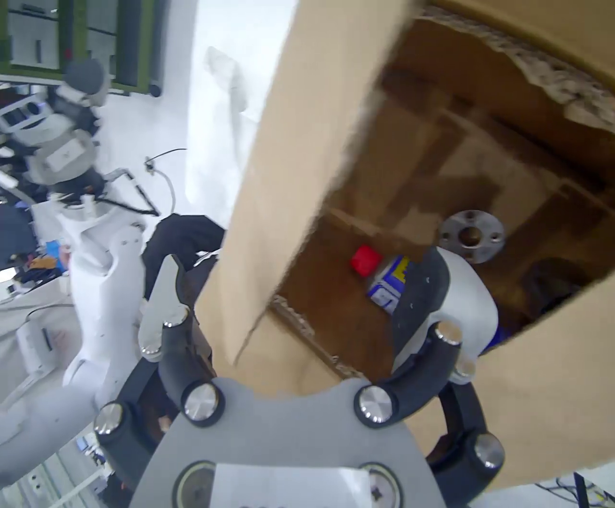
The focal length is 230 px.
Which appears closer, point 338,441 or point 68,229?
point 338,441

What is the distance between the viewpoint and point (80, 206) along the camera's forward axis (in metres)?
0.286

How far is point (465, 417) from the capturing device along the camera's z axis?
0.068m

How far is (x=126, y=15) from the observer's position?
3.658 ft

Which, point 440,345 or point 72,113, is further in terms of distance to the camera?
point 72,113

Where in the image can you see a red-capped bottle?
[384,284]

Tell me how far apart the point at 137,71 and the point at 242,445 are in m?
1.783

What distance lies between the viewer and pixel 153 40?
121.6cm

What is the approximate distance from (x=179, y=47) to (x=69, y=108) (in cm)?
139.3

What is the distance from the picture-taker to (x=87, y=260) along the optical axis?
33.9 centimetres

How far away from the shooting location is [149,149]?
1653mm

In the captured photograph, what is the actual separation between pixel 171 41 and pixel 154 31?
152mm

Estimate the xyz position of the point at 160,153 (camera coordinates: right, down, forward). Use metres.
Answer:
(-0.953, -0.642, 1.592)

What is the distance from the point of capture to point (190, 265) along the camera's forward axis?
81.0 cm

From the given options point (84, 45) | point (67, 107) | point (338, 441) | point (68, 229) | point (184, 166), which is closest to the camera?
point (338, 441)

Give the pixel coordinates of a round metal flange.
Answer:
(470,236)

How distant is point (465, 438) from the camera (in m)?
0.065

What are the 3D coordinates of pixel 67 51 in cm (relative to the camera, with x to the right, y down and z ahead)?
(-115.3, -98.3, 103.0)

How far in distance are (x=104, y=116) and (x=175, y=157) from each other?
3.464 ft
